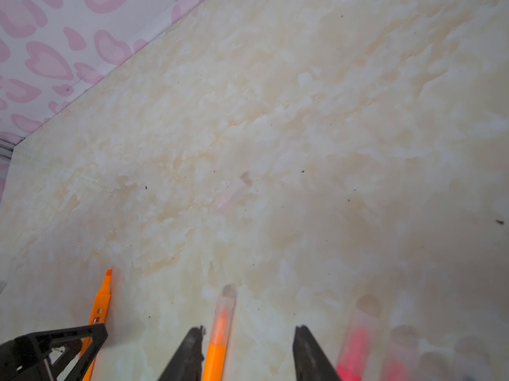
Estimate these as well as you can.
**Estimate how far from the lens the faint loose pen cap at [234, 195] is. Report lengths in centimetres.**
Approx. 24.2 cm.

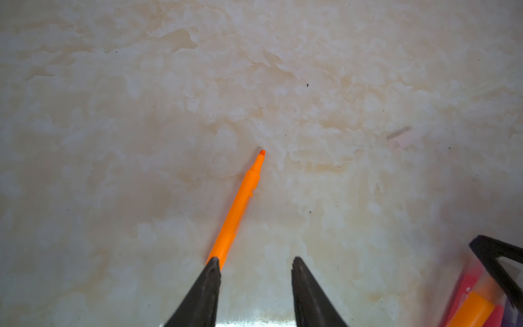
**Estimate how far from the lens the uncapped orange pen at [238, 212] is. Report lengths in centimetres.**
Approx. 17.7 cm.

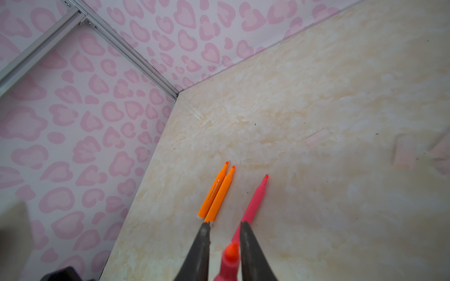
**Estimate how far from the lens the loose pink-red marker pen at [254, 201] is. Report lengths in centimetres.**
Approx. 26.6 cm.

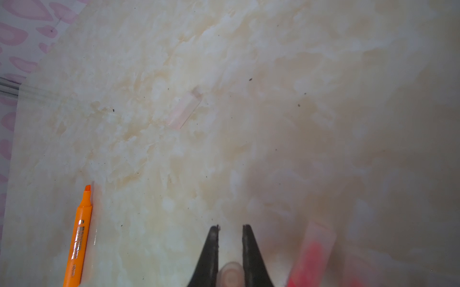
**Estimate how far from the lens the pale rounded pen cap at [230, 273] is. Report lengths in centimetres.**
Approx. 12.6 cm.

